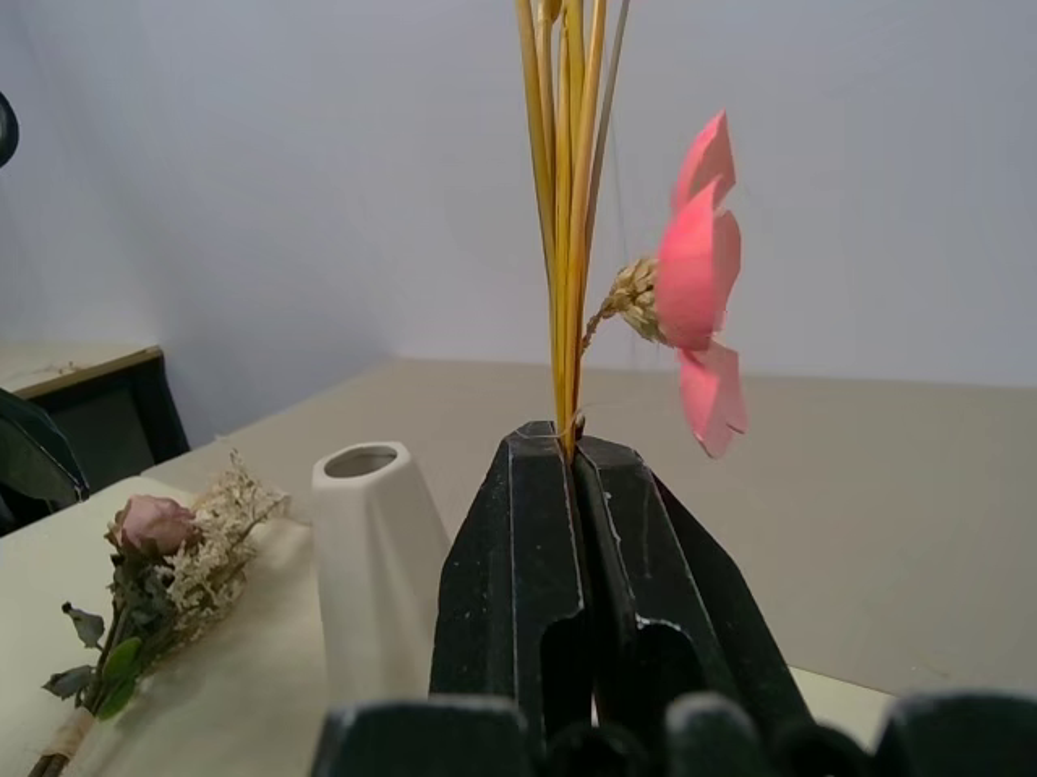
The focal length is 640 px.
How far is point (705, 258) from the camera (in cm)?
7.3
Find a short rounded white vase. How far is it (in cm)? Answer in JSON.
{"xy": [379, 534], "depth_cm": 24.7}
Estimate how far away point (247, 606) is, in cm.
42.0
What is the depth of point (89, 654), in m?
0.40
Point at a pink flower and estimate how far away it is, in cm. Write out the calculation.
Location: (153, 525)
Edge pixels: (156, 497), (156, 552)
Size in pixels = 552 − 497 = 55 px
Actual size ≈ 3.2 cm
Depth = focal length × actual size ÷ size in pixels = 640 × 3.2 ÷ 55 = 37.2 cm
